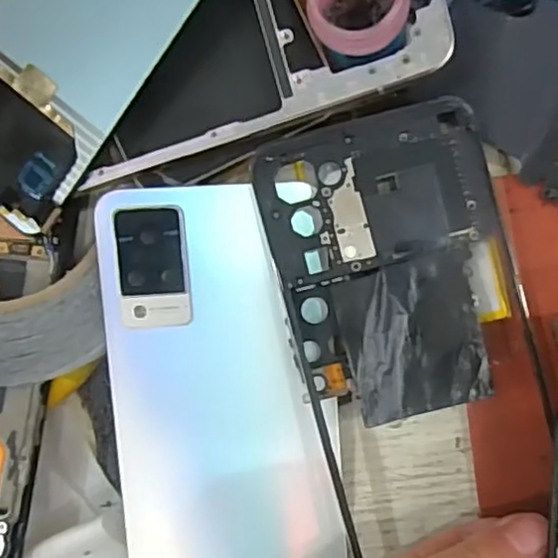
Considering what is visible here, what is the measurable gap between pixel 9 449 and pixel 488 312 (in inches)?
6.50

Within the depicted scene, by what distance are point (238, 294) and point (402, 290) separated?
5.2cm

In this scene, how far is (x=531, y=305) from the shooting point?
206 millimetres

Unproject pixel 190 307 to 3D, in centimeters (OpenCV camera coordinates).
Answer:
(-2.7, 1.0, 21.4)

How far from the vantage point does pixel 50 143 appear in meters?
0.222

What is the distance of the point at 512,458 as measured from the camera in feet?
0.664

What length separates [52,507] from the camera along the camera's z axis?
0.240 metres

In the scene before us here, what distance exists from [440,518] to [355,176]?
117 mm

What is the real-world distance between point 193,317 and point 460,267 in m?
0.086

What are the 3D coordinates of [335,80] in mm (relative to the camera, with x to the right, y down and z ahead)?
(18, -58, 199)

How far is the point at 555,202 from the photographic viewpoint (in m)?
0.205

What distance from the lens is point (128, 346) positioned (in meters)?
0.215

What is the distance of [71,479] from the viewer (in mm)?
240

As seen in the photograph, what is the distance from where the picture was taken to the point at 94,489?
239mm

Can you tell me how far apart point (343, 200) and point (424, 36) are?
0.172ft

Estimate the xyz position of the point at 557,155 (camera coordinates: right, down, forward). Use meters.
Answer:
(0.091, -0.039, 0.206)

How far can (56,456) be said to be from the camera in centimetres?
24.4
